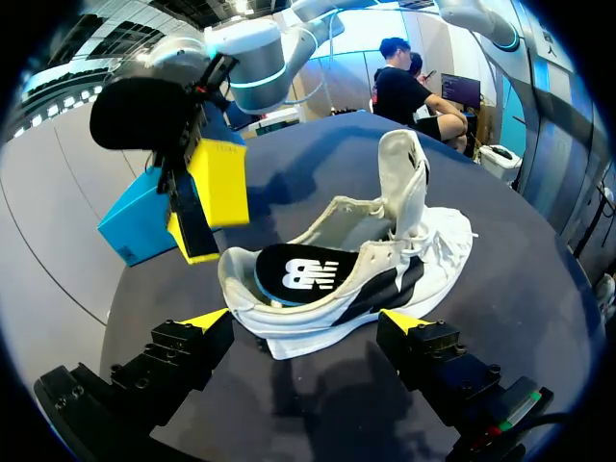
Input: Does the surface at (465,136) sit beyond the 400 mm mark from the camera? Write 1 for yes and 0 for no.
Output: 1
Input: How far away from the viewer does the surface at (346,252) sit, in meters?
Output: 0.183 m
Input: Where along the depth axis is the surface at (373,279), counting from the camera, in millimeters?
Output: 144 mm
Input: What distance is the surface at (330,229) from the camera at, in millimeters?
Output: 184 mm
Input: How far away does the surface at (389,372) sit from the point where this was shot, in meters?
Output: 0.155 m
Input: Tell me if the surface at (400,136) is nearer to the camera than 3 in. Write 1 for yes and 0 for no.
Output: 0
